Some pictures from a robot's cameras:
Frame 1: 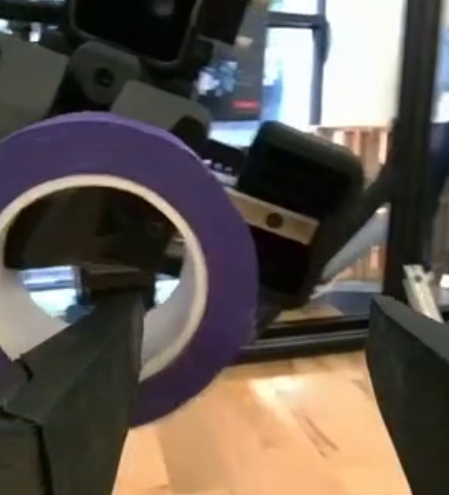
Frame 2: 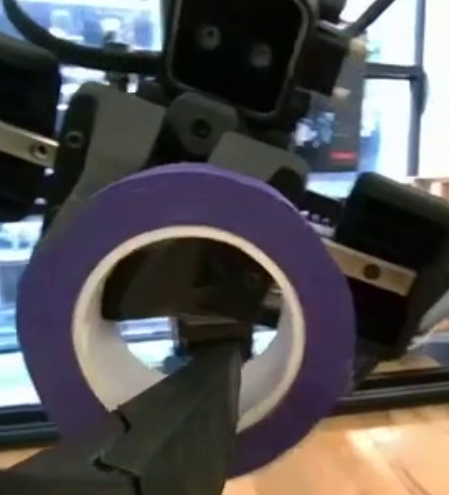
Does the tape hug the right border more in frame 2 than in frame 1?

yes

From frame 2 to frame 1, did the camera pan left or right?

right

